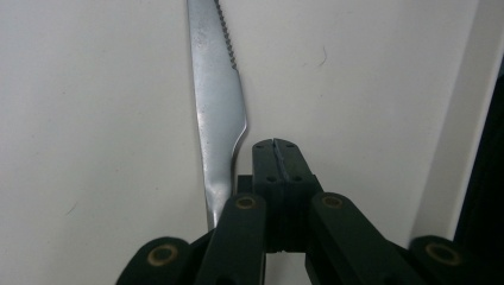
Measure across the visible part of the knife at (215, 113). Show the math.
Real span ≈ 2.2 cm
Edge pixels: (196, 115), (246, 110)
Apparent span = √((246 − 196)² + (115 − 110)²) = 50 px
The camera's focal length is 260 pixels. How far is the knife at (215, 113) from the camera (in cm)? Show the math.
Distance from the camera = focal length × real span ÷ apparent span = 260 × 2.2 ÷ 50 = 11.4 cm
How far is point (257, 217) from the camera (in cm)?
6.4
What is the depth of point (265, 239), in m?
0.063
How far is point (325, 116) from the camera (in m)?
0.118
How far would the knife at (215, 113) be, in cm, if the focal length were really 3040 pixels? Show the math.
Distance from the camera = focal length × real span ÷ apparent span = 3040 × 2.2 ÷ 50 = 133.8 cm
